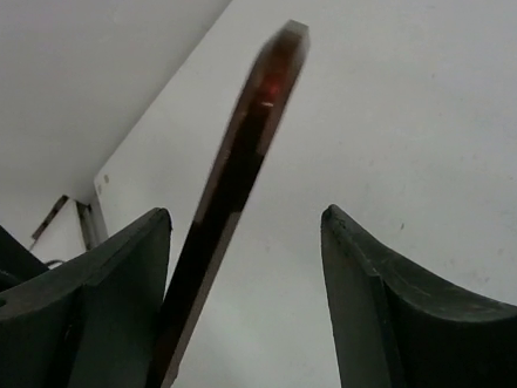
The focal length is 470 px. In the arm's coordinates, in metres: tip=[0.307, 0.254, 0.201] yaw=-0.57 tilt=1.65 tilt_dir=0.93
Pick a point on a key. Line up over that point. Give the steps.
Key: pixel (236, 184)
Going straight down, the gripper lands at: (466, 376)
Gap right in the picture ≈ 0.021 m, after correcting for the viewing angle (in raw pixels, the point is left of the landing spot)
Gap up in the picture ≈ -0.018 m, after correcting for the viewing angle (in raw pixels, the point is above the landing spot)
Picture right, in the arm's axes = (cos(yaw), sin(yaw)) = (cos(-0.57), sin(-0.57)) = (0.842, -0.540)
Picture up, in the arm's axes = (-sin(yaw), cos(yaw)) = (0.540, 0.842)
Move = gap right · picture right + gap up · picture up = 0.021 · (0.842, -0.540) + (-0.018) · (0.540, 0.842) = (0.008, -0.026) m
New position = tip + move = (0.307, 0.254) + (0.008, -0.026) = (0.315, 0.228) m
Distance to move = √(0.008² + (-0.026)²) = 0.027 m
Lined up before moving (within 0.02 m)? 0.027 ≥ 0.02, so no
